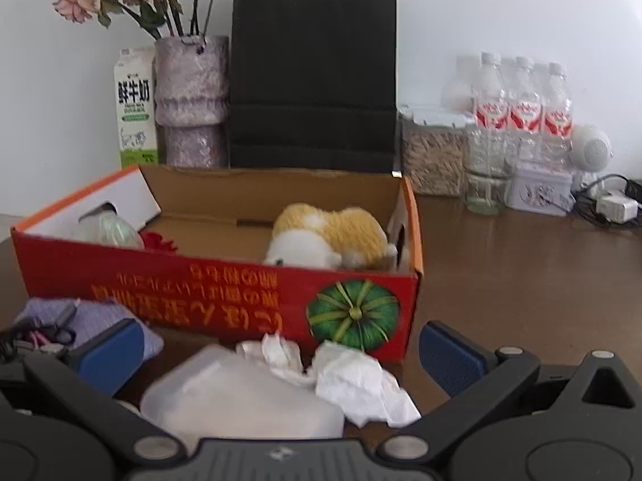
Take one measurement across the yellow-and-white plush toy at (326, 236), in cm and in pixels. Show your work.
Actual span: about 10.4 cm
Edge pixels: (273, 232), (388, 242)
Span in pixels = sqrt((388 - 273)^2 + (242 - 232)^2) = 115 px
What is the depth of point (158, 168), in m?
0.511
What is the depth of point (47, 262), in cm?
30.9
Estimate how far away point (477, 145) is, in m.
0.563
